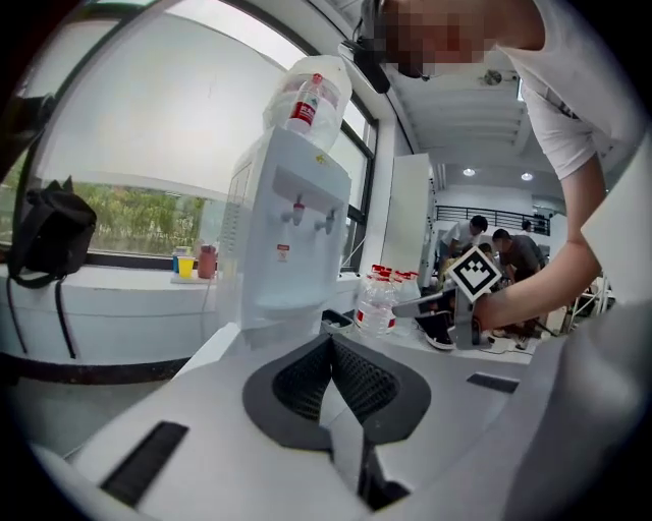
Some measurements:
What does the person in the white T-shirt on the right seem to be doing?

Operating a hand-held gripper near bottles

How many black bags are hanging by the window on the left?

There is one black bag.

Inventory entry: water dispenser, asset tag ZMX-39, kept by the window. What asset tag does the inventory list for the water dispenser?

The asset tag listed is ZMX-39.

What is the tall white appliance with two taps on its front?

It is a water dispenser.

which of the reddish container @ <207, 262> and the surface at <343, 162> does the camera see from farther away

surface at <343, 162>

I want to know how far the small yellow cup @ <184, 267> is from the camera. Report lengths in feet. Just the number.

1.6

